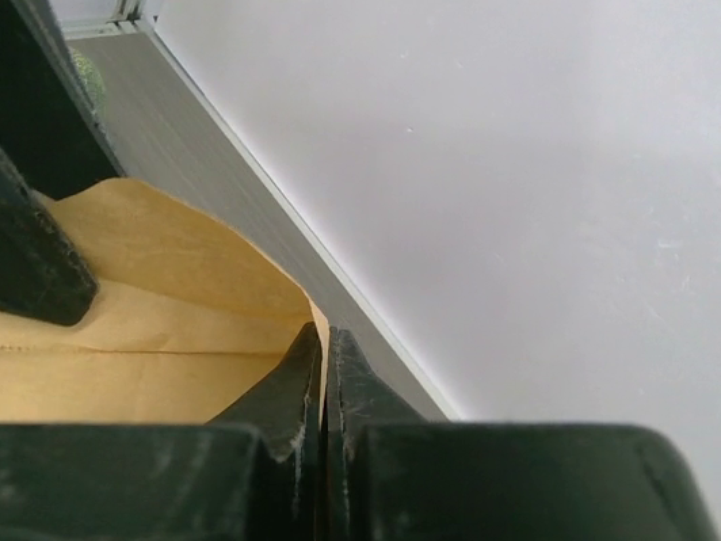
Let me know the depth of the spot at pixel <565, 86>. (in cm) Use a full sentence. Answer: The spot at pixel <565, 86> lies at roughly 55.9 cm from the camera.
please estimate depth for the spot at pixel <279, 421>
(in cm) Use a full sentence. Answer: The distance between the lens and the spot at pixel <279, 421> is 8.0 cm.
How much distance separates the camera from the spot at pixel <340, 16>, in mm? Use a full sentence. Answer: The spot at pixel <340, 16> is at a depth of 668 mm.
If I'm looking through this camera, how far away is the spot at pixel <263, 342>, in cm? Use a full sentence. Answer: The spot at pixel <263, 342> has a depth from the camera of 15.3 cm.
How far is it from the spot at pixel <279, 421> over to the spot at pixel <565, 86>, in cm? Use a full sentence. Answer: The spot at pixel <565, 86> lies at a distance from the spot at pixel <279, 421> of about 57.0 cm.
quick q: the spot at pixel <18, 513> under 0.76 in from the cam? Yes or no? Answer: No
